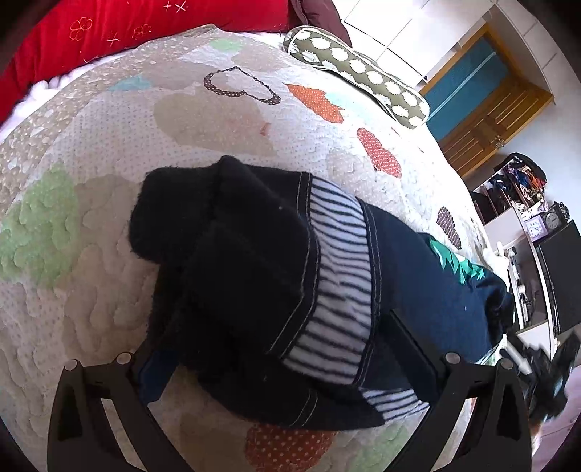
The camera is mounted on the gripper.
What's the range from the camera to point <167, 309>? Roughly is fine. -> 9 cm
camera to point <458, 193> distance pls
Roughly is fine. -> 42 cm
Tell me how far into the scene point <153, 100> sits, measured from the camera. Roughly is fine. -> 15 cm
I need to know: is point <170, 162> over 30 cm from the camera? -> nope
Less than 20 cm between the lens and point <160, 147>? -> yep
